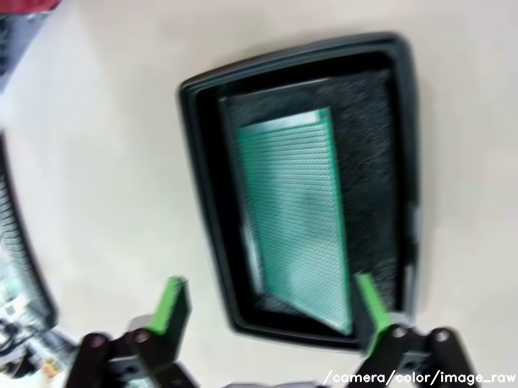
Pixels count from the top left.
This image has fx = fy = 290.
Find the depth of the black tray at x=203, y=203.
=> about 0.187 meters
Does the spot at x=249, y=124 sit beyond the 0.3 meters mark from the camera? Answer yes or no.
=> no
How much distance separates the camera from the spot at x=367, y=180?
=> about 0.157 meters
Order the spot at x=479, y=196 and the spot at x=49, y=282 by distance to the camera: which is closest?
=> the spot at x=479, y=196
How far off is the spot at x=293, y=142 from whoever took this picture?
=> about 0.160 meters
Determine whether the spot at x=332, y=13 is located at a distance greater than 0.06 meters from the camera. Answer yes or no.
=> yes
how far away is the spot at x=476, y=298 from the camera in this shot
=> about 0.152 meters
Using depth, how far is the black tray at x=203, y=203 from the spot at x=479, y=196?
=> about 0.173 meters
